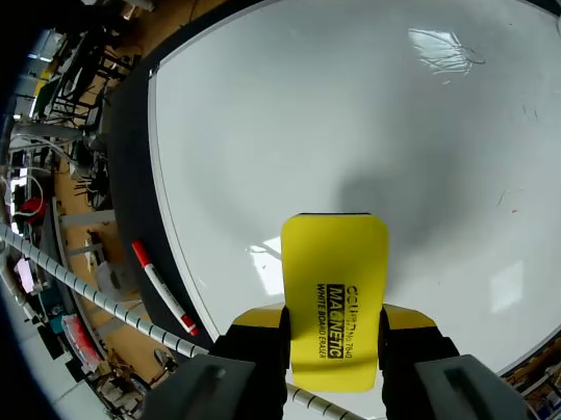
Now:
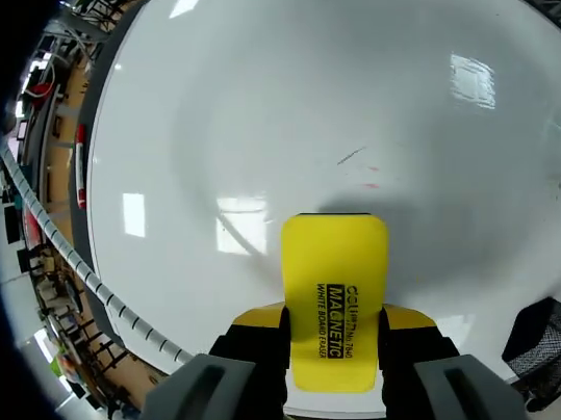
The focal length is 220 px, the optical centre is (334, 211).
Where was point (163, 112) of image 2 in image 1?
[325, 207]
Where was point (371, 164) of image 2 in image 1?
[511, 199]
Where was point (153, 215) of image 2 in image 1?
hidden
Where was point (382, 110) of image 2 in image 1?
[506, 160]
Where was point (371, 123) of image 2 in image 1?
[504, 171]
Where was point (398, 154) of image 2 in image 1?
[520, 186]
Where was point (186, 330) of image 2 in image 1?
hidden
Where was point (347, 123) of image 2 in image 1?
[494, 177]
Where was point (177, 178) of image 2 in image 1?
hidden
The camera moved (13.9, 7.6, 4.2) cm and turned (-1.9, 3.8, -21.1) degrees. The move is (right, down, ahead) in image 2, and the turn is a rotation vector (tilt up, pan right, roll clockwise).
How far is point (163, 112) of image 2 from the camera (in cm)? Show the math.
Same point in image 1: (325, 207)
Lens distortion: too large to triangulate
Depth by eye: about 13.9 cm
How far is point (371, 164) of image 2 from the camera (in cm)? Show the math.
Same point in image 1: (511, 199)
Lens distortion: too large to triangulate
Depth by eye: about 14.1 cm
